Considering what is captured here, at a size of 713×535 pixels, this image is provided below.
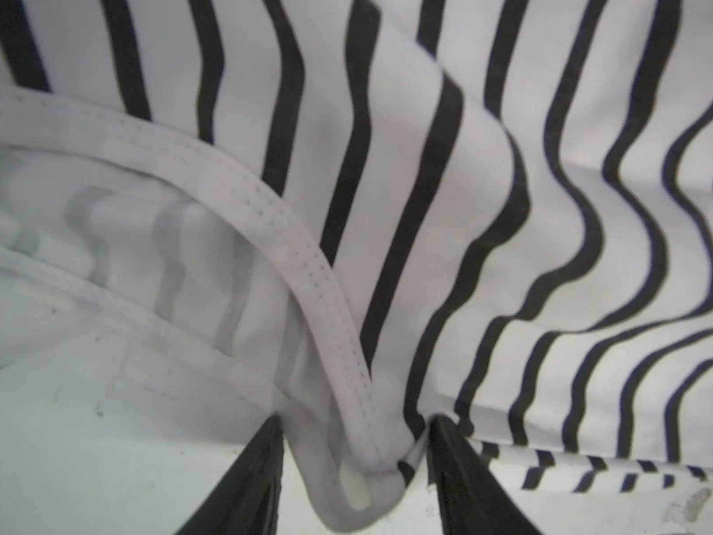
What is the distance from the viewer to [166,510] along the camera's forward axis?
0.105 m

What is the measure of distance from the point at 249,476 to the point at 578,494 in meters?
0.125

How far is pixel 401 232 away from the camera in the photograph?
0.262 ft

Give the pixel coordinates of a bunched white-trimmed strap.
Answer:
(362,461)

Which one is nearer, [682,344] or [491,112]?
[491,112]

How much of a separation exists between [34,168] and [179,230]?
3.3 cm

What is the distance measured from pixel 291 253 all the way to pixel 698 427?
155 mm

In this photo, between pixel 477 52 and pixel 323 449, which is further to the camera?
pixel 323 449

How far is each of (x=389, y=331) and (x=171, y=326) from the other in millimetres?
61

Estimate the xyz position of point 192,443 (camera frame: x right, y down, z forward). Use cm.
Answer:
(-5.2, 5.3, 9.8)

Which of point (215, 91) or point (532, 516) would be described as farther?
point (532, 516)

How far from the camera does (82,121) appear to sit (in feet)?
0.221

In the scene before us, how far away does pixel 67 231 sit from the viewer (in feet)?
0.243

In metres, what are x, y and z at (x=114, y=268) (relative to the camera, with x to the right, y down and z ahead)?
(-0.063, 0.000, 0.079)

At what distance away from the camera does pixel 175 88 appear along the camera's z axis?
6.7 centimetres

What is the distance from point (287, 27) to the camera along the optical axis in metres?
0.064

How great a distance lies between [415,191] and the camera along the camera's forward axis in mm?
76

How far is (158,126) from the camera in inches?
2.71
